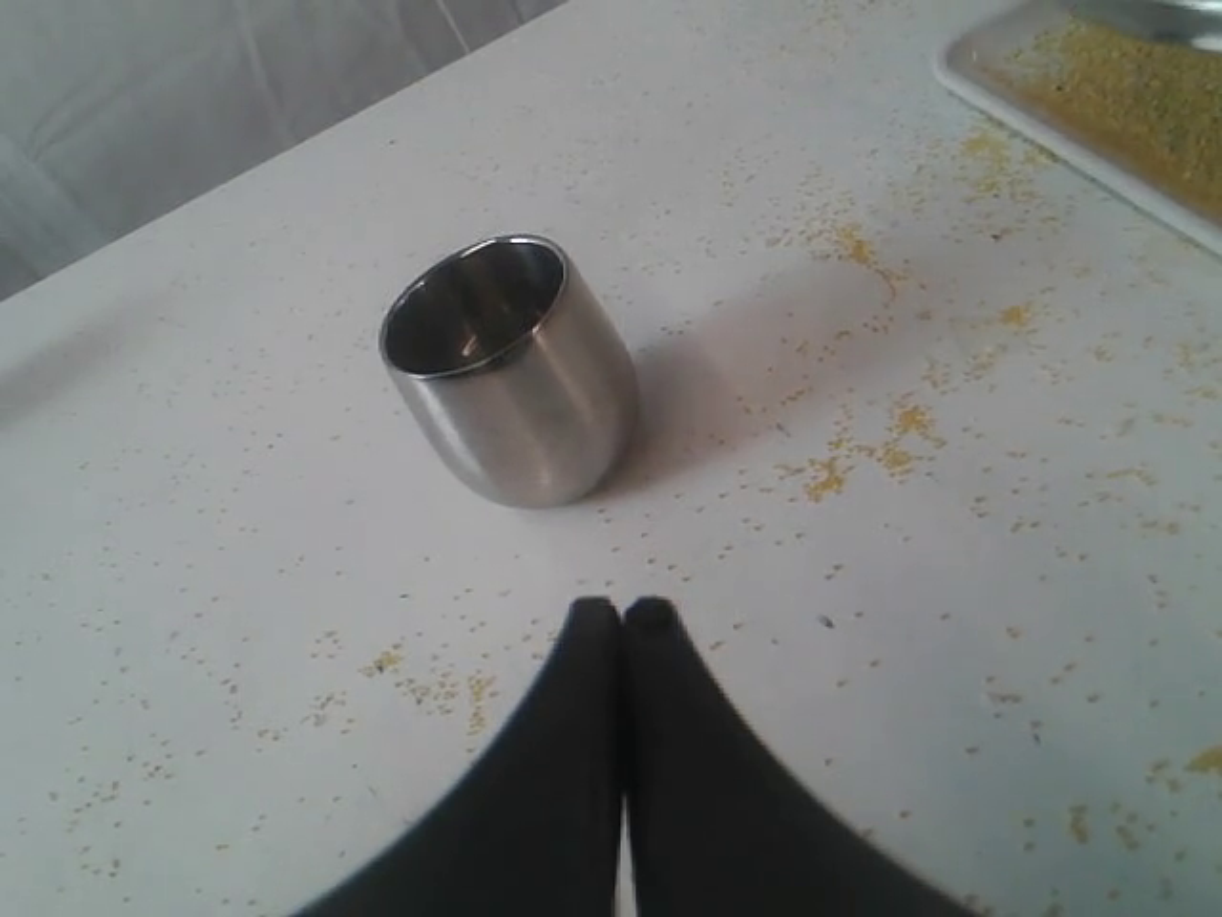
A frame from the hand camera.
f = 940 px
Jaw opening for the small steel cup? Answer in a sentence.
The small steel cup is roughly 70 mm across.
